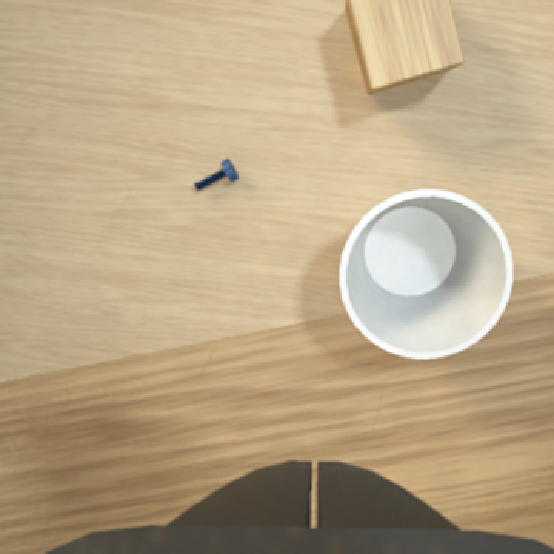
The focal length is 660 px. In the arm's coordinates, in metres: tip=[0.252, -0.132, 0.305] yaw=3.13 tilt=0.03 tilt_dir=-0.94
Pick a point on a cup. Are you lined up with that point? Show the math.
Cup: at (427, 274)
Spot straight below the gripper: (327, 249)
Gap right in the picture ≈ 0.065 m
Gap up in the picture ≈ -0.014 m
Picture right, in the arm's axes = (cos(yaw), sin(yaw)) = (cos(3.13), sin(3.13)) = (-1.000, 0.012)
Picture up, in the arm's axes = (-sin(yaw), cos(yaw)) = (-0.012, -1.000)
Move = gap right × picture right + gap up × picture up = 0.065 × (-1.000, 0.012) + (-0.014) × (-0.012, -1.000) = (-0.065, 0.015) m
New position = tip + move = (0.252, -0.132) + (-0.065, 0.015) = (0.187, -0.117) m
Length of the move = √((-0.065)² + 0.015²) = 0.067 m
Lined up (within 0.02 m)? 0.067 ≥ 0.02, so no
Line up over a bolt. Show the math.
Bolt: at (216, 177)
Spot straight below the gripper: (327, 249)
Gap right in the picture ≈ -0.070 m
Gap up in the picture ≈ 0.045 m
Picture right, in the arm's axes = (cos(yaw), sin(yaw)) = (cos(3.13), sin(3.13)) = (-1.000, 0.012)
Picture up, in the arm's axes = (-sin(yaw), cos(yaw)) = (-0.012, -1.000)
Move = gap right × picture right + gap up × picture up = -0.070 × (-1.000, 0.012) + 0.045 × (-0.012, -1.000) = (0.069, -0.046) m
New position = tip + move = (0.252, -0.132) + (0.069, -0.046) = (0.321, -0.178) m
Length of the move = √(0.069² + (-0.046)²) = 0.083 m
Lined up already (within 0.02 m)? 0.083 ≥ 0.02, so no
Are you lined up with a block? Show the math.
Block: at (402, 40)
Spot straight below the gripper: (327, 249)
Gap right in the picture ≈ 0.039 m
Gap up in the picture ≈ 0.122 m
Picture right, in the arm's axes = (cos(yaw), sin(yaw)) = (cos(3.13), sin(3.13)) = (-1.000, 0.012)
Picture up, in the arm's axes = (-sin(yaw), cos(yaw)) = (-0.012, -1.000)
Move = gap right × picture right + gap up × picture up = 0.039 × (-1.000, 0.012) + 0.122 × (-0.012, -1.000) = (-0.040, -0.122) m
New position = tip + move = (0.252, -0.132) + (-0.040, -0.122) = (0.212, -0.254) m
Length of the move = √((-0.040)² + (-0.122)²) = 0.128 m
Lined up (within 0.02 m)? 0.128 ≥ 0.02, so no
